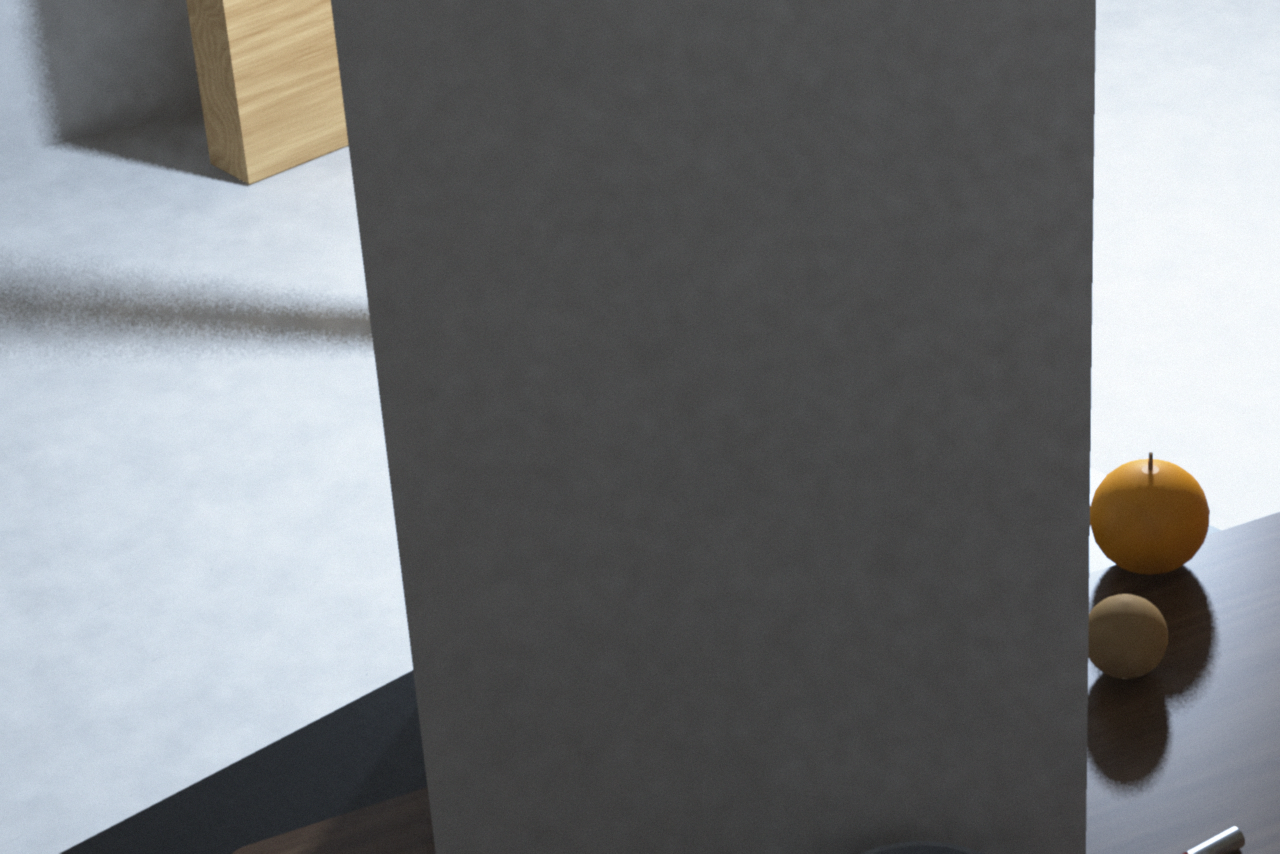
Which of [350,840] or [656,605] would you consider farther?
[350,840]

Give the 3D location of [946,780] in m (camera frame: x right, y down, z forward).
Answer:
(0.129, 0.149, 1.292)

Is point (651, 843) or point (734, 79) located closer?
point (734, 79)

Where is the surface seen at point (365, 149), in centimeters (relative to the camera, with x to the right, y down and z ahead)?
(-10.1, -10.2, 112.6)

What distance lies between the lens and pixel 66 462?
3.099m

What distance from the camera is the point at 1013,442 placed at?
1211mm

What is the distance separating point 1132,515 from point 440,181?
594 mm

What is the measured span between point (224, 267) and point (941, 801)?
7.415 ft

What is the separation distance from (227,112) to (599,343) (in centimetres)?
249.5

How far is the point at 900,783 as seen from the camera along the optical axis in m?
1.291

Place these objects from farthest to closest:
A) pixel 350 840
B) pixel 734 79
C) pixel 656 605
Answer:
1. pixel 350 840
2. pixel 656 605
3. pixel 734 79

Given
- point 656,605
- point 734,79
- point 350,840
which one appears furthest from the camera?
point 350,840

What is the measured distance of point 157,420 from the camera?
10.372ft

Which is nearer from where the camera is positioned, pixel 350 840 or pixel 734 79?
pixel 734 79

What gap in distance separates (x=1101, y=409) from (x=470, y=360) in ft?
6.420

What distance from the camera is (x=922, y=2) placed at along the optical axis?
1.114m

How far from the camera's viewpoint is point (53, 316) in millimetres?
3376

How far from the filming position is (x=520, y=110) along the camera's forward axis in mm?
1123

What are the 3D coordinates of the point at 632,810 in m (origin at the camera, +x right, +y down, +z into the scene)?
(-0.003, 0.161, 1.287)

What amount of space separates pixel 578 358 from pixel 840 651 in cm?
17.6

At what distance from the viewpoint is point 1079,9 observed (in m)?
1.120

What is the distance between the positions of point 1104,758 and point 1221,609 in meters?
0.146

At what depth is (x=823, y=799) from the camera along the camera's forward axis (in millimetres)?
1292
